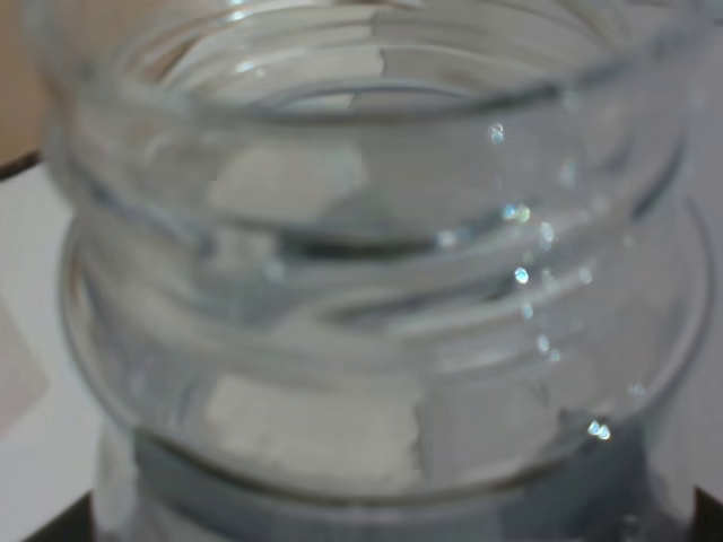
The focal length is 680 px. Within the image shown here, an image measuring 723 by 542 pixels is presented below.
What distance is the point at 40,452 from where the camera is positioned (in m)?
0.235

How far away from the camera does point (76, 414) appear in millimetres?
241

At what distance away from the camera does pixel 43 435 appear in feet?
0.767

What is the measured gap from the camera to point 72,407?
0.239 m

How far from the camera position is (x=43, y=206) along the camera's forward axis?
212mm
